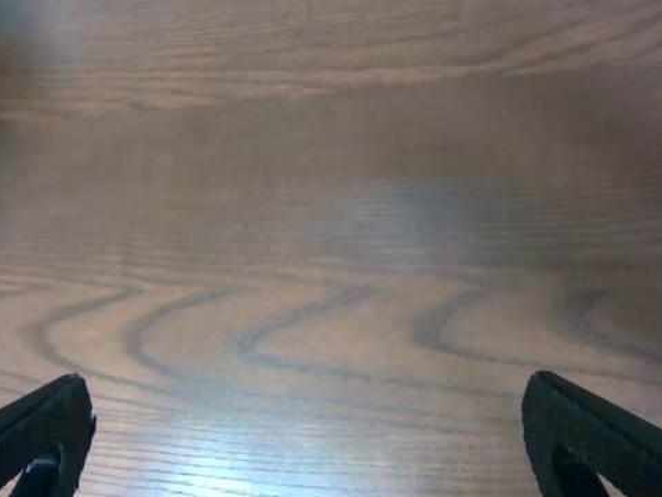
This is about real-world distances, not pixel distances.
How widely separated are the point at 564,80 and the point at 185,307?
13.88 inches

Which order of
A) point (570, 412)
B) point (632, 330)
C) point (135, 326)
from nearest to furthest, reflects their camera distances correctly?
1. point (570, 412)
2. point (632, 330)
3. point (135, 326)

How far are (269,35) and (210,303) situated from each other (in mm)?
263

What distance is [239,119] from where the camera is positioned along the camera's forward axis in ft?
1.32

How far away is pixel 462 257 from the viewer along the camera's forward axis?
33.5 centimetres

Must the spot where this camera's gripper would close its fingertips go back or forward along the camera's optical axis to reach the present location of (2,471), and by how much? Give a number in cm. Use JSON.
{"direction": "back", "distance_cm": 2.7}

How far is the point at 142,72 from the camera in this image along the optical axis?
0.44 metres

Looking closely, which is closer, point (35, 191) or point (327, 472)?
point (327, 472)

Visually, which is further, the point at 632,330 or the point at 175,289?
the point at 175,289

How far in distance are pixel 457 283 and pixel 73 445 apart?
0.28 meters

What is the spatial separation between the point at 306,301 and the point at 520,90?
24.0 cm

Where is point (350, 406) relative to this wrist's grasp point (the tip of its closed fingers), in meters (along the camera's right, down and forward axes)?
(0.021, 0.076, 0.221)

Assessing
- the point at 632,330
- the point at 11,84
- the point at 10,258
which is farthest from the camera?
the point at 11,84

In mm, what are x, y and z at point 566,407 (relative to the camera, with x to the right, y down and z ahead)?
(41, 28, 81)

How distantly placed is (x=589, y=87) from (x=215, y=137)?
310 mm

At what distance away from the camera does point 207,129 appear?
40.6 cm

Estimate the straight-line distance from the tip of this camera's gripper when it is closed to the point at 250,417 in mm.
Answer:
251

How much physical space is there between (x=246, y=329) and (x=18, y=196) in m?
0.28

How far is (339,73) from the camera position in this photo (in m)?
0.40

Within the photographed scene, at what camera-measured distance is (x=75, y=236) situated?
0.40 m

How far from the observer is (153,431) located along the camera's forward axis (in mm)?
331

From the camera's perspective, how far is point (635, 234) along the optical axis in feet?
1.06

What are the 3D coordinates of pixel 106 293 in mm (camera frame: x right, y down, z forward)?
(-193, 39, 372)

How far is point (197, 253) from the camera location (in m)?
0.37

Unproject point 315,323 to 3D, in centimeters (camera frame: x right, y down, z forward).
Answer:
(-1.2, 5.6, 33.7)

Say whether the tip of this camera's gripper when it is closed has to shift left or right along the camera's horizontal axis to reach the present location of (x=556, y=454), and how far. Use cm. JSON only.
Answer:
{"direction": "right", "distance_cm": 4.8}

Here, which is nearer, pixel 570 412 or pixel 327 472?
pixel 570 412
